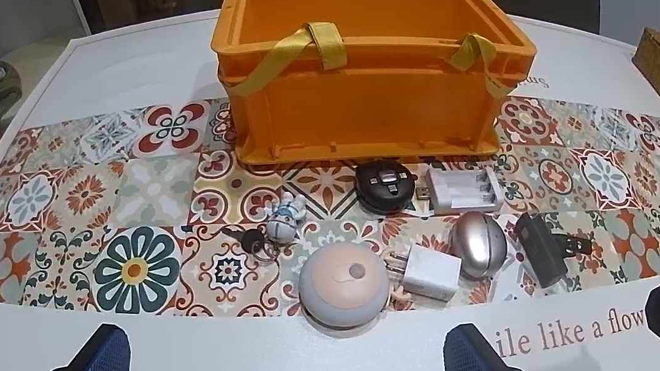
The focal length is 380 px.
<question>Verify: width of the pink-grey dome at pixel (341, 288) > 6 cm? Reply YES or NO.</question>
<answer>YES</answer>
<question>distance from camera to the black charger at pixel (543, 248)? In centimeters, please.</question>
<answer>Around 28.9 cm.</answer>
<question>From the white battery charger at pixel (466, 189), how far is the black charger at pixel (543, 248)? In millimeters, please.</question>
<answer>My estimate is 103 mm.</answer>
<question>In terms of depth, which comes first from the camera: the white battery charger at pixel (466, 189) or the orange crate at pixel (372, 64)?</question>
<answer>That's the orange crate.</answer>
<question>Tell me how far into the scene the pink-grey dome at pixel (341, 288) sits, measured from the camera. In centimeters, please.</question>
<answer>Roughly 28.2 cm from the viewpoint.</answer>
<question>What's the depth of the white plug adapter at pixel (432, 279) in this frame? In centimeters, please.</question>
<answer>Roughly 28.9 cm.</answer>
